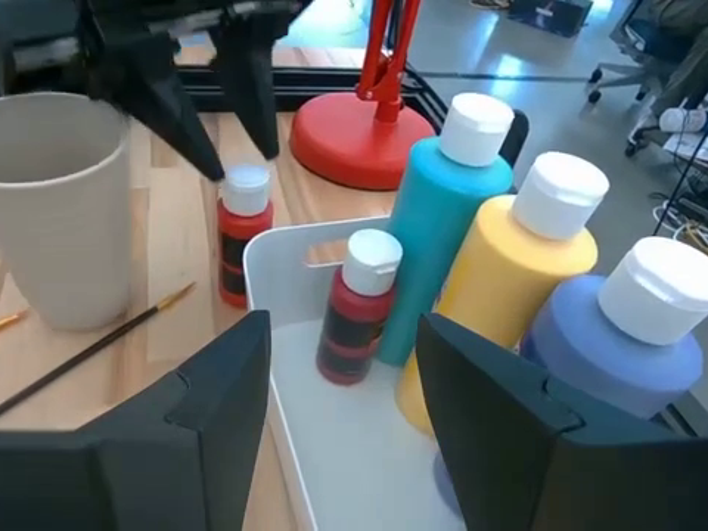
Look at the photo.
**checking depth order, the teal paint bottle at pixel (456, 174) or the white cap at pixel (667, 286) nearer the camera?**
That would be the white cap.

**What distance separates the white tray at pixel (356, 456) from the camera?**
Approximately 26.0 centimeters.

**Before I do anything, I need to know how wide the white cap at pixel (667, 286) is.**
Close to 3.2 centimeters.

